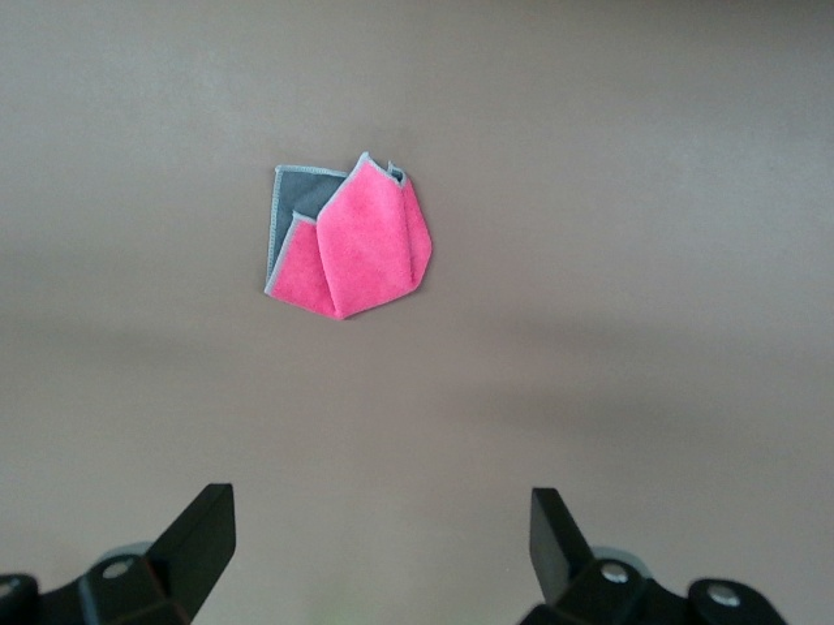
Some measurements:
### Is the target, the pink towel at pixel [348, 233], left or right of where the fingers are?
Left.

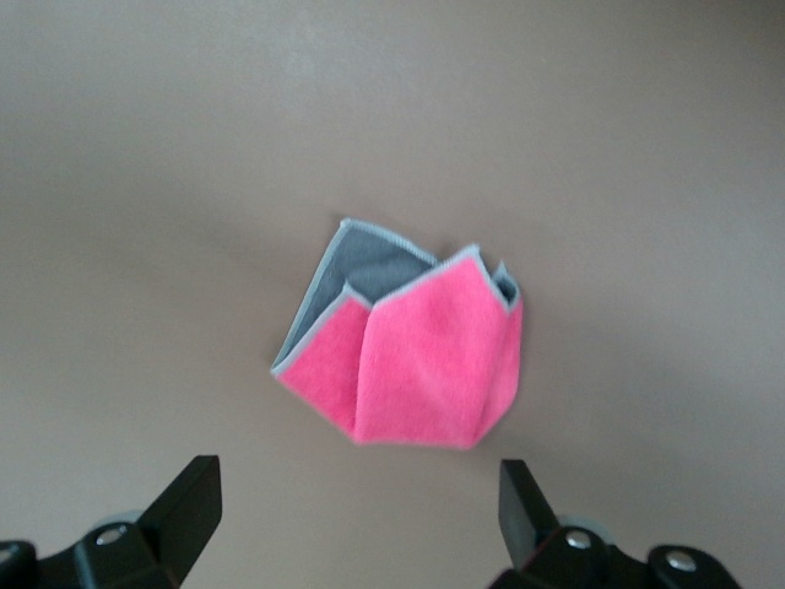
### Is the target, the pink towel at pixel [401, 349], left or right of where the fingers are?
Right.

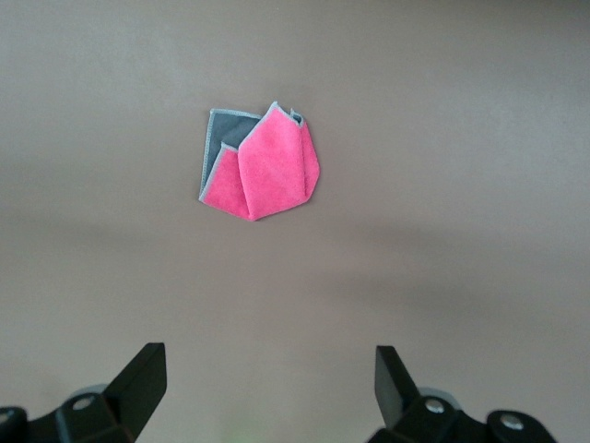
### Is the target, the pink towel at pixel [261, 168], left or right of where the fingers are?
Left.

